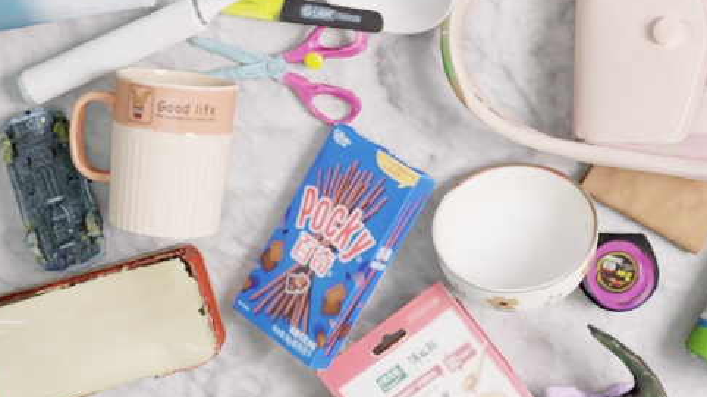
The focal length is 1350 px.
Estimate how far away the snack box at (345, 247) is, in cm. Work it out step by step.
Edge pixels: (385, 149), (275, 342)
Actual size parallel to the image plane ≈ 15.8 cm
Size in the image = √((385 - 275)² + (342 - 149)²) = 222 px
Depth = focal length × actual size / size in the image = 1350 × 15.8 / 222 = 96.1 cm
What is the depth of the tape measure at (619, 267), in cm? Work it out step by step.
Edge pixels: (619, 233), (619, 311)
Actual size parallel to the image plane ≈ 5.6 cm
Size in the image = 311 - 233 = 78 px
Depth = focal length × actual size / size in the image = 1350 × 5.6 / 78 = 96.9 cm
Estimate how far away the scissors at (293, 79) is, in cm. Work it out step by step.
Edge pixels: (194, 37), (355, 55)
Actual size parallel to the image plane ≈ 11.5 cm
Size in the image = √((355 - 194)² + (55 - 37)²) = 162 px
Depth = focal length × actual size / size in the image = 1350 × 11.5 / 162 = 95.8 cm
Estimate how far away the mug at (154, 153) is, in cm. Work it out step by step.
Edge pixels: (153, 68), (153, 238)
Actual size parallel to the image plane ≈ 11.9 cm
Size in the image = 238 - 68 = 170 px
Depth = focal length × actual size / size in the image = 1350 × 11.9 / 170 = 94.5 cm
